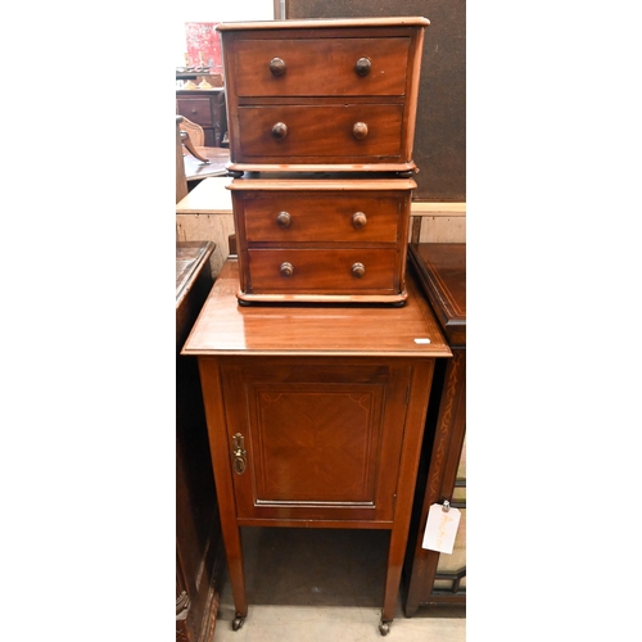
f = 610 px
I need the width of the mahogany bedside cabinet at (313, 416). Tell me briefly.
Just about 391 mm.

